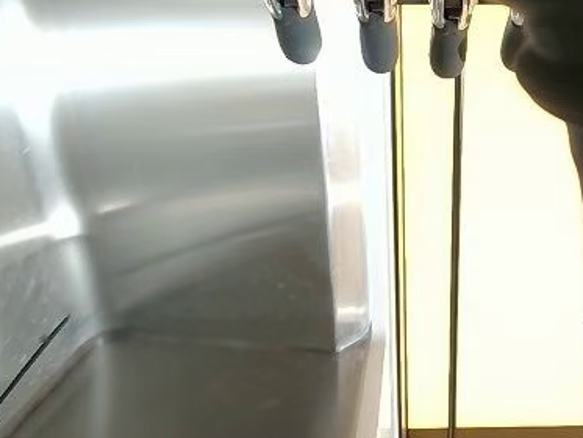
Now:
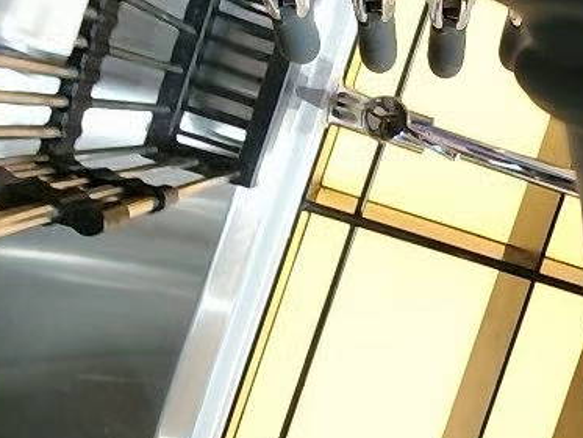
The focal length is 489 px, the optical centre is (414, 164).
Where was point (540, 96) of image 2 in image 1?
on the gripper
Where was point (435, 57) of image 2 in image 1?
on the gripper
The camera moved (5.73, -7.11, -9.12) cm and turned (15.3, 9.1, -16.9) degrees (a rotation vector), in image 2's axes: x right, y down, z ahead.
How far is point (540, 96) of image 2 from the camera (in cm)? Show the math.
Same point in image 1: it moves with the camera, so can't triangulate
Depth by eye: about 6.6 cm
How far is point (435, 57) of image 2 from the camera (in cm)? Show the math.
Same point in image 1: it moves with the camera, so can't triangulate
Depth by eye: about 19.2 cm
